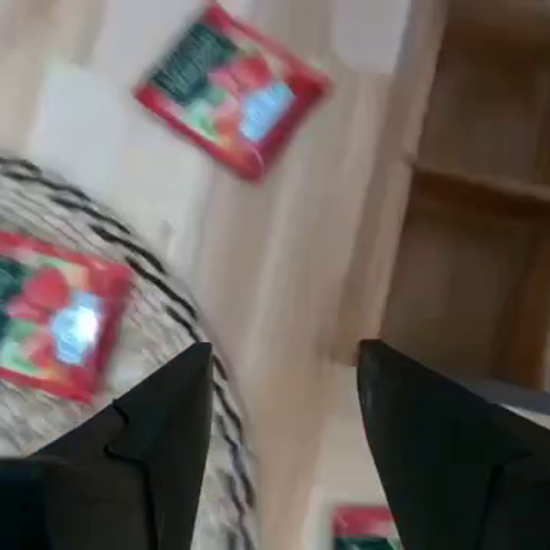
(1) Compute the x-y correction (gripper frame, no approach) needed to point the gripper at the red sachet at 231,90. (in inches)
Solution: 0.6 to the left, 2.4 up
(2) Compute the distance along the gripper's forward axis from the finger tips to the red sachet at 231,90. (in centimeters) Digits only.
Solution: 16.3
